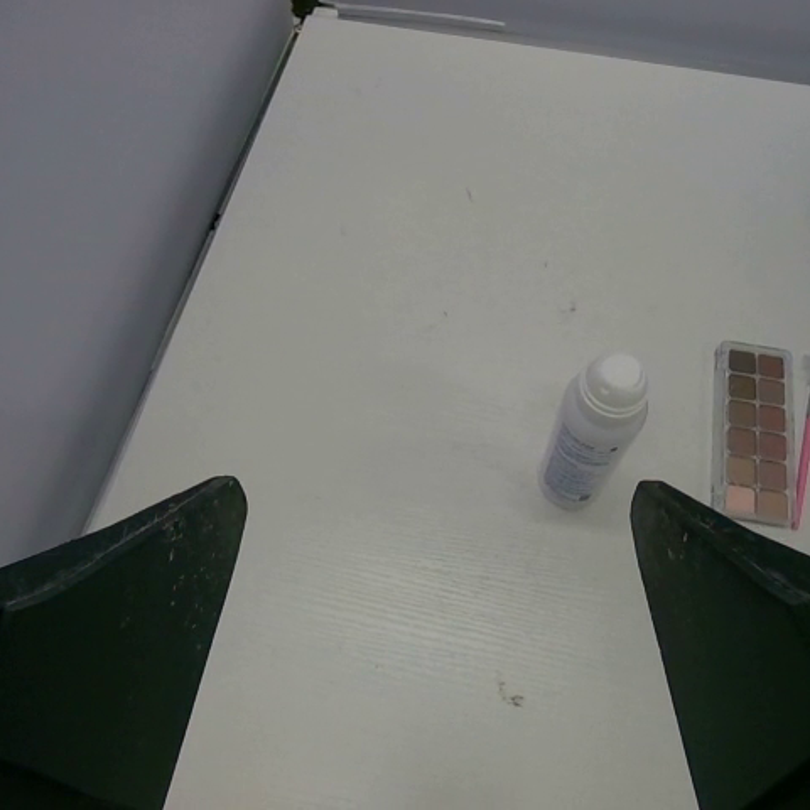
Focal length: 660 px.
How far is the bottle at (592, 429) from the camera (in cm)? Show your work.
True size ~ 3.7 cm
Edge pixels: (557, 418), (630, 442)
Apparent size = sqrt((630 - 557)**2 + (442 - 418)**2) = 77 px
Distance = focal length * true size / apparent size = 660 * 3.7 / 77 = 31.7 cm
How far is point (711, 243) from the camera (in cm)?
52.1
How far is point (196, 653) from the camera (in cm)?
12.5
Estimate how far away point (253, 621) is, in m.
0.40
